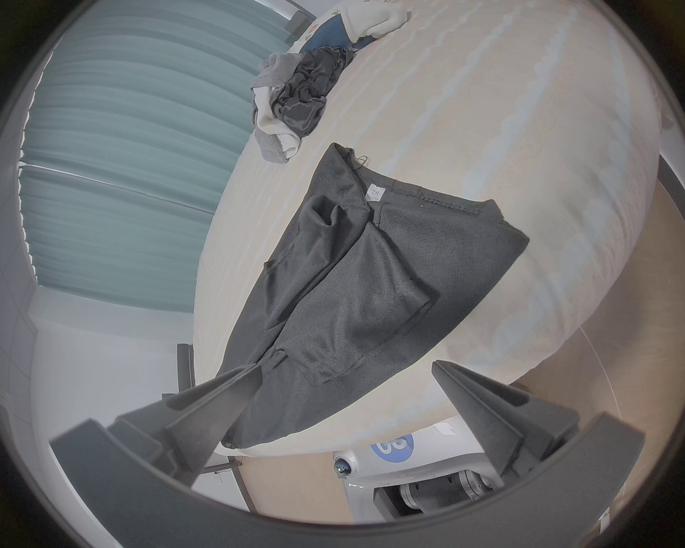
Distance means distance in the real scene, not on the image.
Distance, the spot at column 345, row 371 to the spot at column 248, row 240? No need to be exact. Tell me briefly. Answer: They're about 36 cm apart.
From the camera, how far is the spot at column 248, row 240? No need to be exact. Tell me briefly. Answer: Its depth is about 38 cm.
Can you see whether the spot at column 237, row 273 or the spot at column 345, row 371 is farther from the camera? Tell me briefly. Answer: The spot at column 237, row 273 is the farther one.
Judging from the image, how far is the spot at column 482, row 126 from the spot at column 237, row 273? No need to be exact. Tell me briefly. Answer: About 48 cm, straight-line.
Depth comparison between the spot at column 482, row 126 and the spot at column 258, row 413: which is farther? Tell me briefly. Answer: Probably the spot at column 258, row 413.
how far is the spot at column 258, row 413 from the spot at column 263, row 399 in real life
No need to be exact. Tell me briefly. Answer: That's roughly 4 cm.
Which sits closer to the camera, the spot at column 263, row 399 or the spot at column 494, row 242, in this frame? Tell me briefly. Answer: Going with the spot at column 494, row 242.
